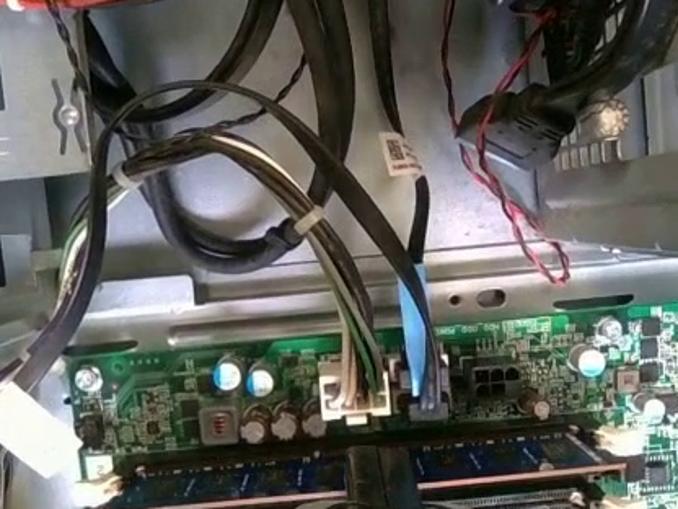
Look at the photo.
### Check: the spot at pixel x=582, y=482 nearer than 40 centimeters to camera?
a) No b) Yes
b

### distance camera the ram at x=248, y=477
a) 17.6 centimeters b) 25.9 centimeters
a

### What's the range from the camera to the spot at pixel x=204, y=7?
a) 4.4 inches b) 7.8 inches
b

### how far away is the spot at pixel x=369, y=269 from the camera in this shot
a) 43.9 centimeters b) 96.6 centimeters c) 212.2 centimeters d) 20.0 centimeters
d

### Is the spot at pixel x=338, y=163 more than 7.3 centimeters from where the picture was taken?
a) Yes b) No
a

